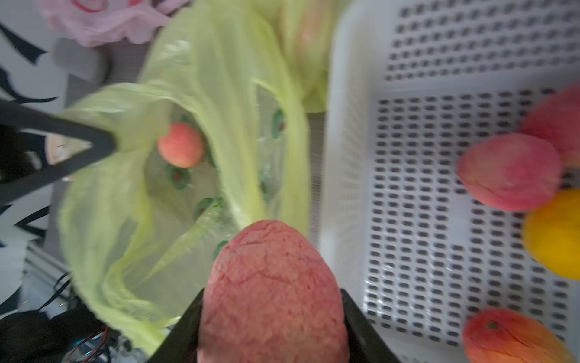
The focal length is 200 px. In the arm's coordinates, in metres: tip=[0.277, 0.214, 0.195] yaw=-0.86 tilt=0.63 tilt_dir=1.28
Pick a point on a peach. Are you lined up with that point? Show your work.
Peach: at (273, 282)
Where the gripper would land if lowered straight down: (280, 299)
Gap right in the picture: about 0.008 m (measured parallel to the ground, though from here the point appears left of the landing spot)
Gap up in the picture: about 0.018 m
Picture right, in the arm's axes = (cos(yaw), sin(yaw)) = (cos(-0.86), sin(-0.86)) = (0.652, -0.758)
Picture up, in the arm's axes = (-sin(yaw), cos(yaw)) = (0.758, 0.652)
Move = gap right * picture right + gap up * picture up = 0.008 * (0.652, -0.758) + 0.018 * (0.758, 0.652) = (0.019, 0.006) m
Goal = tip + move = (0.277, 0.214) + (0.019, 0.006) = (0.296, 0.220) m
Length of the move = sqrt(0.019^2 + 0.006^2) = 0.01992 m
Lined up (within 0.02 m)? 0.01992 < 0.02, so yes
